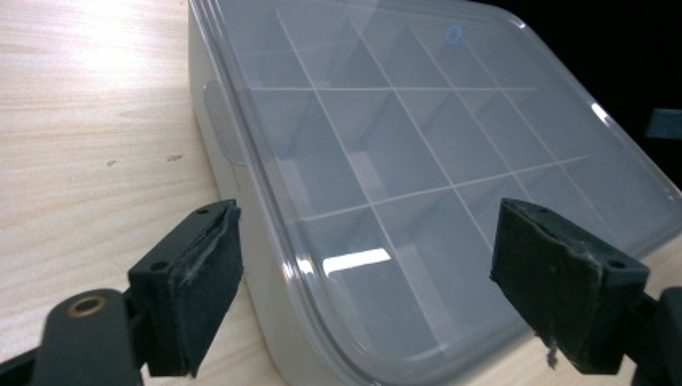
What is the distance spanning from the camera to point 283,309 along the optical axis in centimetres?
13.4

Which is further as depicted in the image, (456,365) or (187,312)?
(456,365)

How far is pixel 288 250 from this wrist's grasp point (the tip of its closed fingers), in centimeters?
3.1

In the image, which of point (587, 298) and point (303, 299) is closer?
point (587, 298)

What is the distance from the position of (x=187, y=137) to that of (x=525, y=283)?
20.7 cm

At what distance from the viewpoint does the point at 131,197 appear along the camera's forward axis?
18.8 centimetres

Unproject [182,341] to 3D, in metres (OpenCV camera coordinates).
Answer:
(-0.028, 0.026, 0.061)

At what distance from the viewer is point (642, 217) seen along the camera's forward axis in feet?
0.776

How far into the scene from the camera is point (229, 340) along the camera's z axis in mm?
170

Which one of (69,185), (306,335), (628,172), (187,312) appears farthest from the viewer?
(628,172)

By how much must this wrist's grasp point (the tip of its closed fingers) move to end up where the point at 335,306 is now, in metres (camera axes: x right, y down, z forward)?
(-0.012, 0.031, 0.003)

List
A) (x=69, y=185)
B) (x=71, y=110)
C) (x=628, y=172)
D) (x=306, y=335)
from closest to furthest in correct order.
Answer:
(x=306, y=335)
(x=69, y=185)
(x=71, y=110)
(x=628, y=172)

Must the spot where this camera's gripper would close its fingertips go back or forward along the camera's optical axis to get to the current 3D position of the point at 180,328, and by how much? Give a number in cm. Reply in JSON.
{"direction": "back", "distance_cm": 5.2}

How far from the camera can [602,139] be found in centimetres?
27.5

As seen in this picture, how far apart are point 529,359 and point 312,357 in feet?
0.632

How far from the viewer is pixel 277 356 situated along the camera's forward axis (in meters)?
0.160

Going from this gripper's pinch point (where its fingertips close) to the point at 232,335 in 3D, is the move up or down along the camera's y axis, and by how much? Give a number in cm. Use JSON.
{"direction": "down", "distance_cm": 6.4}

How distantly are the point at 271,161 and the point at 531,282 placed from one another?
0.091m

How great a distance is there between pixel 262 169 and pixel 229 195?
5.7 centimetres

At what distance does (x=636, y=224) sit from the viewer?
231 millimetres

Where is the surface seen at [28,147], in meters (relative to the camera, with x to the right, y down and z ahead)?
(-0.163, -0.024, 0.181)

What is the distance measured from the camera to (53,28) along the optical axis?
0.744 ft

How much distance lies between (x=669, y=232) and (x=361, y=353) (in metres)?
0.248

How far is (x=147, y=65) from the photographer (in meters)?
0.241

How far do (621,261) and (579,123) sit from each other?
0.872 feet

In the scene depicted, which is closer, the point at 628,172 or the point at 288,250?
the point at 288,250

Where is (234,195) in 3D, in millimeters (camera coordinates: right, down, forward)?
(-50, 1, 164)
